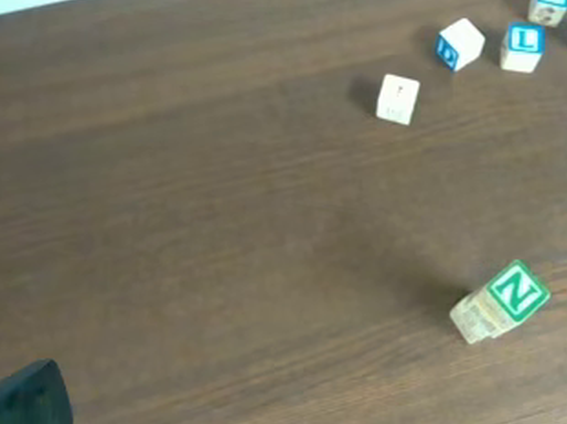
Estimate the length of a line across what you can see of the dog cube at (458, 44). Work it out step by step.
True span ≈ 4.1 cm
Edges: (440, 57), (478, 32)
Span in pixels = √((478 - 440)² + (57 - 32)²) = 45 px
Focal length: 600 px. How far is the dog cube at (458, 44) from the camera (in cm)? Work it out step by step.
Distance = focal length · true span / span in pixels = 600 · 4.1 / 45 = 54.7 cm
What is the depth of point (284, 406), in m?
0.45
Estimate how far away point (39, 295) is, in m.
0.47
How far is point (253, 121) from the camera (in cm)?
53.7
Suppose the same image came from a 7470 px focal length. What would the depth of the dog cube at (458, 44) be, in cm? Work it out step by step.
Distance = focal length · true span / span in pixels = 7470 · 4.1 / 45 = 680.6 cm
